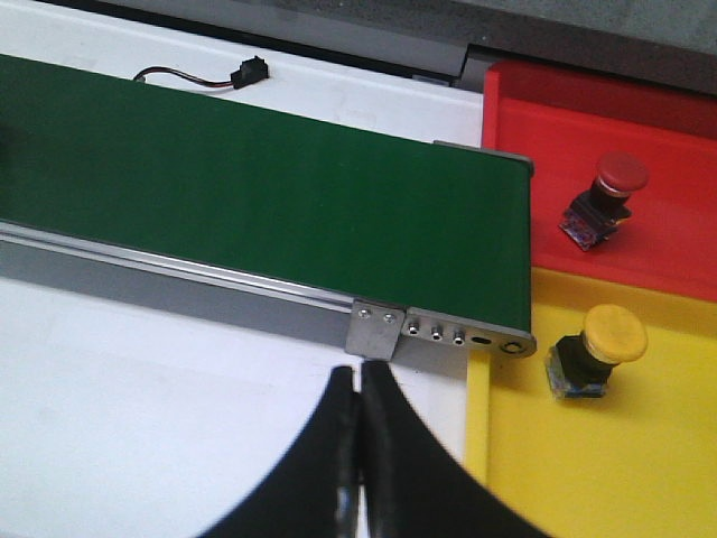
Suppose the arm on whichever side of the frame is closer handles the yellow button at <616, 336>. Is that the right-side arm?
Answer:
Yes.
To move the yellow button at <616, 336> toward the middle of the image, do I slide it left or right?
Answer:
Left.
